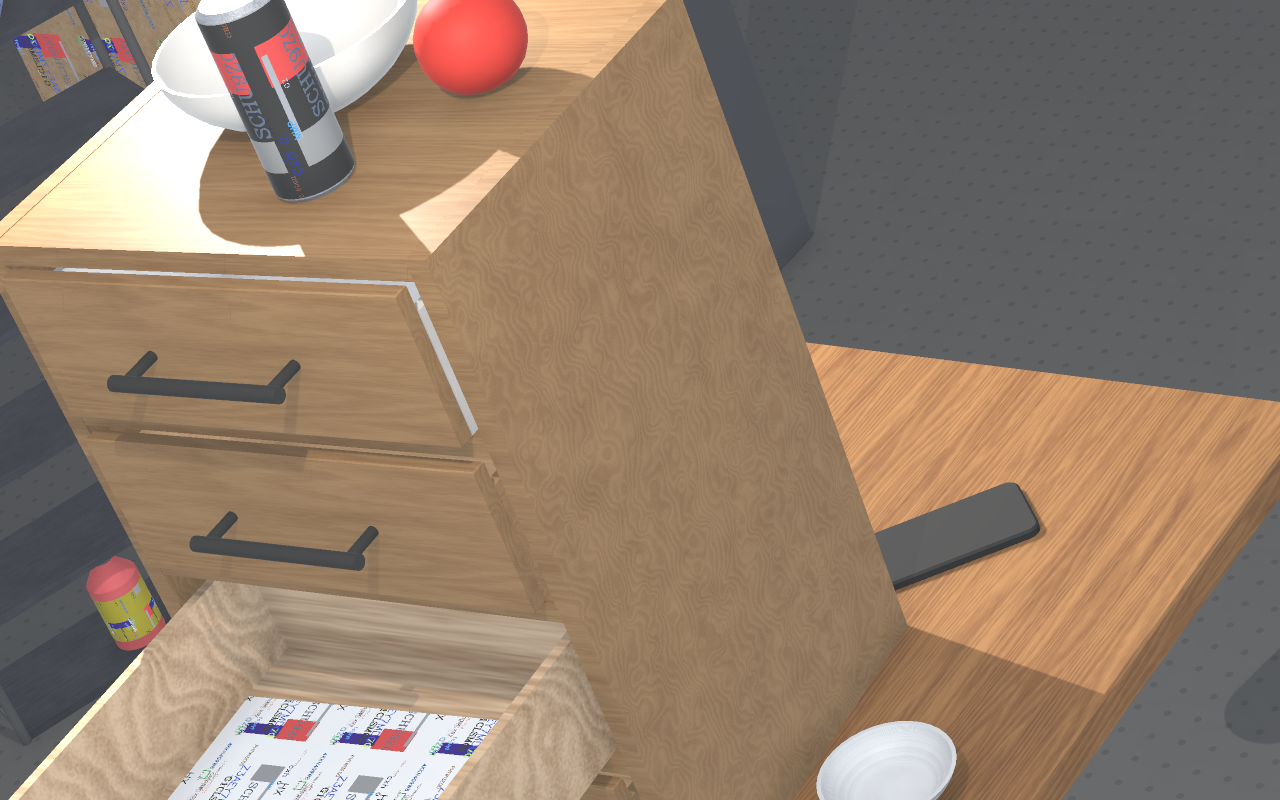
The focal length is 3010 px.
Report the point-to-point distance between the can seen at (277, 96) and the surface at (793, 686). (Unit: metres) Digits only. 0.57
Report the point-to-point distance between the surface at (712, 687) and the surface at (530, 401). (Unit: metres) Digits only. 0.28
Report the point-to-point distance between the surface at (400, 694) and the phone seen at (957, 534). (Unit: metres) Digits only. 0.45
